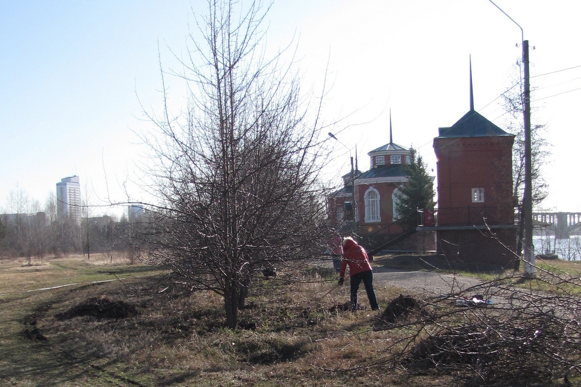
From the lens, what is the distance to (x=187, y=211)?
622 cm

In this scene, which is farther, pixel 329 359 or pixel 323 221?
pixel 323 221

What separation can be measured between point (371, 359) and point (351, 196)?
347 inches

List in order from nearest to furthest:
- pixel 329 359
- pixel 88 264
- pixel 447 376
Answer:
pixel 447 376
pixel 329 359
pixel 88 264

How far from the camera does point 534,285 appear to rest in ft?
24.8

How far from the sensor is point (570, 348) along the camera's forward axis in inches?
155

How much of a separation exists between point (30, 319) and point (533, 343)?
26.1 feet

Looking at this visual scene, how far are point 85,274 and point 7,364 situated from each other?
16.3 metres

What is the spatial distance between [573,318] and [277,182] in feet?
12.7

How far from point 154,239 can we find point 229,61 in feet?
9.64

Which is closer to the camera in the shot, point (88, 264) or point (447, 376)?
point (447, 376)

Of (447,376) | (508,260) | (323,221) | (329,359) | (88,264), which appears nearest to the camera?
(447,376)

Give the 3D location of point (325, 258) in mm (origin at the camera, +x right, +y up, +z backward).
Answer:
(543, -1017, -7031)

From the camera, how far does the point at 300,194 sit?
257 inches

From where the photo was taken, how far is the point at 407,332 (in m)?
5.97

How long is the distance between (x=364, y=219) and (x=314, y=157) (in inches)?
1241

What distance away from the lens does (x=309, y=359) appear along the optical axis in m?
5.29

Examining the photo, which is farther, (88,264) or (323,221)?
(88,264)

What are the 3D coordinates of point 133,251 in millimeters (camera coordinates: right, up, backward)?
(-2753, -1014, -7930)

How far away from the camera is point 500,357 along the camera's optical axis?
4.24 metres

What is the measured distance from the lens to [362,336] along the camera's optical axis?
618cm

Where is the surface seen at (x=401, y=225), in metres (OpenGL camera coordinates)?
(8.01, -2.31, -32.72)

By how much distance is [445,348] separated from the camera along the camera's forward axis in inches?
180
